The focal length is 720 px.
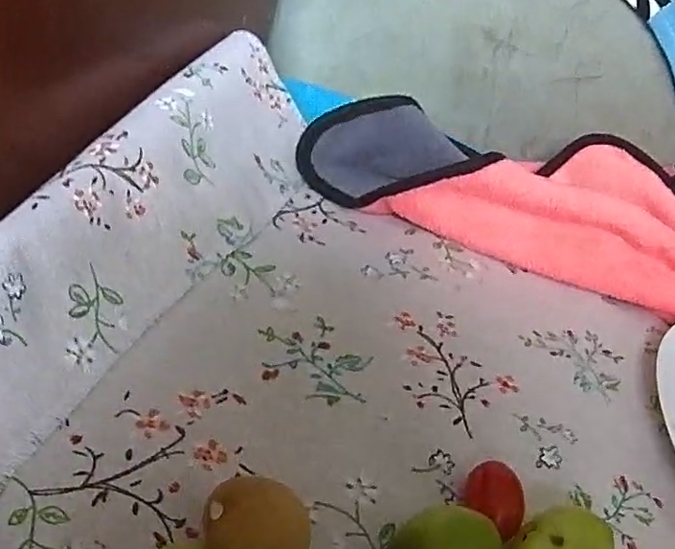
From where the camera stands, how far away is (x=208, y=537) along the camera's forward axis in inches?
6.67

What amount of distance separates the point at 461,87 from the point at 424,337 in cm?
23.5

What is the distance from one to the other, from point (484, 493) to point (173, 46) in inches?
9.19

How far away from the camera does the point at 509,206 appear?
340 mm

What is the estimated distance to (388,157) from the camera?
0.355m

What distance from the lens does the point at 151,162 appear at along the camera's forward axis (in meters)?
0.264

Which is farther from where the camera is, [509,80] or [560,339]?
[509,80]

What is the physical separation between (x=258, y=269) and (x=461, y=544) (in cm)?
14.4

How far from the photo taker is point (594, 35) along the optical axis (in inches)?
16.07

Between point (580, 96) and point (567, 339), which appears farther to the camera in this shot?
point (580, 96)

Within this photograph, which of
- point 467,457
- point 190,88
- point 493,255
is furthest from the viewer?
point 493,255

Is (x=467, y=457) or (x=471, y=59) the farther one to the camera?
(x=471, y=59)

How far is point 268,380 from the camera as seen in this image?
23.5 cm

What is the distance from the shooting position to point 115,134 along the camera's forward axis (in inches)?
10.39

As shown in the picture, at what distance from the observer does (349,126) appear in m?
0.362

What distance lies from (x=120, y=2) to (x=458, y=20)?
0.246 m

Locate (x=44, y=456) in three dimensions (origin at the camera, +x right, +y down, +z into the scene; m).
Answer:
(-0.085, 0.052, 0.190)

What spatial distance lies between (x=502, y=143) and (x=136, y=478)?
34.9 cm

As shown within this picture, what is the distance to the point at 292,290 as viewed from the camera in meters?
0.280

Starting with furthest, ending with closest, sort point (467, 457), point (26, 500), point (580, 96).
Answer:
point (580, 96) > point (467, 457) > point (26, 500)

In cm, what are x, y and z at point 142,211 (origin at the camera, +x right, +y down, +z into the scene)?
(-7.1, -2.4, 25.6)

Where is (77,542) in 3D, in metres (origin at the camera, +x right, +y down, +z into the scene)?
(-0.068, 0.071, 0.171)
